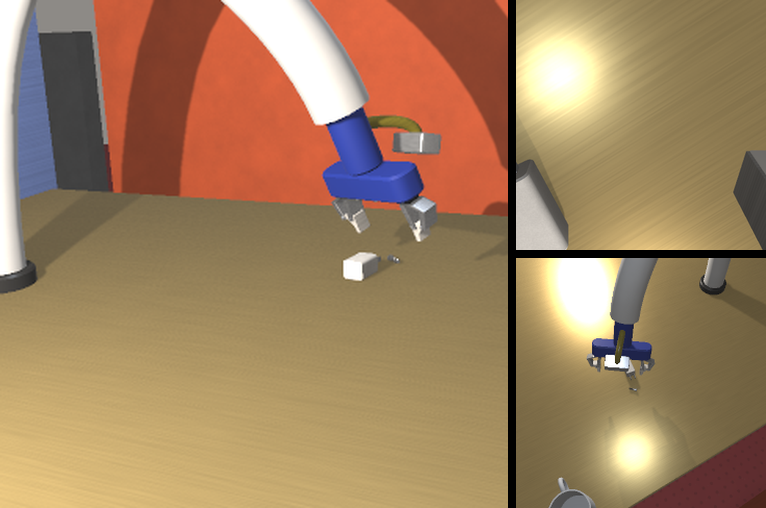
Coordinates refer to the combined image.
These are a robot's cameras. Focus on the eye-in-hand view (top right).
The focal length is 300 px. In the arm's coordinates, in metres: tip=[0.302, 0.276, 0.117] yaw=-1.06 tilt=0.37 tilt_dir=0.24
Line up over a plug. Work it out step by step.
Plug: at (519, 205)
Where the gripper would land: (567, 134)
Error right in the picture: about -0.019 m
Error up in the picture: about -0.022 m
Picture right, in the arm's axes = (cos(yaw), sin(yaw)) = (cos(-1.06), sin(-1.06)) = (0.489, -0.872)
Picture up, in the arm's axes = (-sin(yaw), cos(yaw)) = (0.872, 0.489)
Move = error right * picture right + error up * picture up = -0.019 * (0.489, -0.872) + (-0.022) * (0.872, 0.489) = (-0.028, 0.006) m
Target = tip + move = (0.302, 0.276) + (-0.028, 0.006) = (0.274, 0.282) m
Distance to move = sqrt((-0.028)^2 + 0.006^2) = 0.029 m
Lined up already (within 0.02 m)? 0.029 >= 0.02, so no
